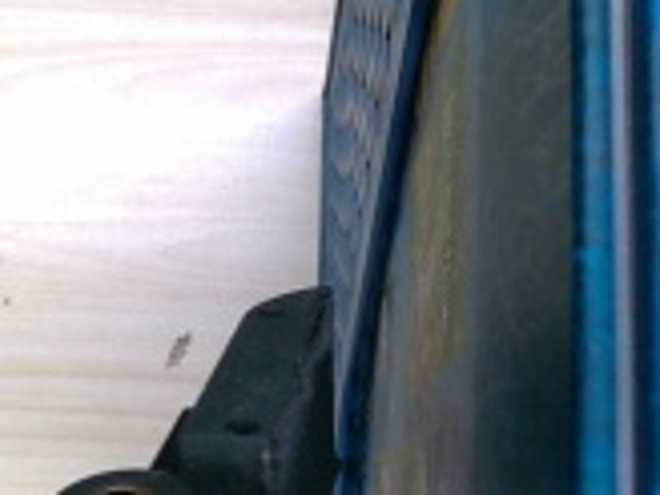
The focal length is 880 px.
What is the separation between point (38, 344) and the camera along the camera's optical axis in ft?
1.134

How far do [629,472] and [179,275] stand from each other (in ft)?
1.042

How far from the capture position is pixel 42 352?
1.132 feet

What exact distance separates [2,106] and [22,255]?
0.205 ft

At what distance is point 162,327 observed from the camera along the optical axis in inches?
13.78

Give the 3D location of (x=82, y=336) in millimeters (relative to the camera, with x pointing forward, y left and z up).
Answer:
(347, 94, -35)

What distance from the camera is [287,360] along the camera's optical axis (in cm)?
8.9

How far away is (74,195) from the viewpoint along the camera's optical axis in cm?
36.2

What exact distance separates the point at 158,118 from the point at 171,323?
0.086 metres

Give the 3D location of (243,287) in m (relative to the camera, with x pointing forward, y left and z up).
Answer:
(0.356, 0.033, -0.017)

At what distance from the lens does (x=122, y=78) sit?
1.235ft

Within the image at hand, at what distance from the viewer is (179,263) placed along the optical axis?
1.172ft

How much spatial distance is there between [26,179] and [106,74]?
0.178ft

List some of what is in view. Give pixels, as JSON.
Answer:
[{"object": "book", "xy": [476, 336]}]

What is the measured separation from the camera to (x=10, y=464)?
1.093ft
